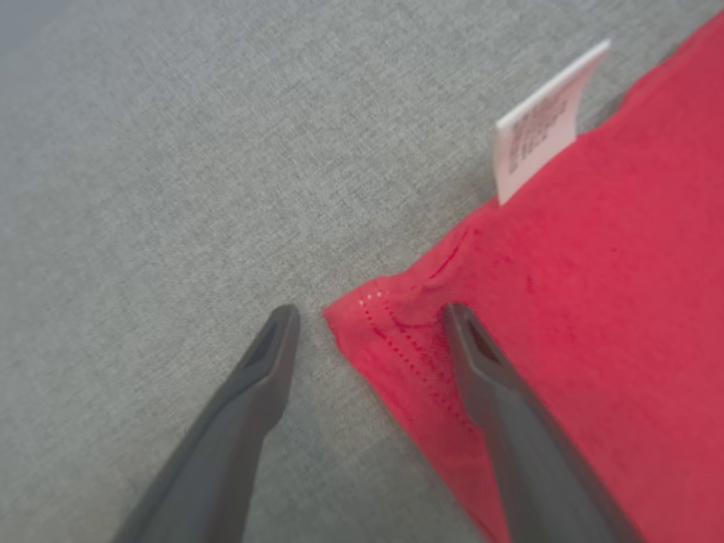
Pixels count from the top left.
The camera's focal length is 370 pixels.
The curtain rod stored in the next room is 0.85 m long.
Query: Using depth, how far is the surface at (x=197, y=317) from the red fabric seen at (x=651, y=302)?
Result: 12.8 cm
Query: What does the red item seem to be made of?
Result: It seems to be made of soft woven or knitted fabric.
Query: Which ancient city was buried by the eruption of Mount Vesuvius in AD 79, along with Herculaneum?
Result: Pompeii was buried by that eruption.
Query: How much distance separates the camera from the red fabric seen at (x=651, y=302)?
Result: 9.3 cm
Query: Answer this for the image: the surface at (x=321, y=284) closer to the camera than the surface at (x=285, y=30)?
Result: yes
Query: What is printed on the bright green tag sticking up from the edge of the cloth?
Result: The tag is actually white, not green, and its small dark print is too blurry to read.
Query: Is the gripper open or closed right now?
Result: It is open.
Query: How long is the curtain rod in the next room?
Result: The curtain rod is 0.85 m long.
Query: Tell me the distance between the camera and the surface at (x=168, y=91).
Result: 13.7 cm
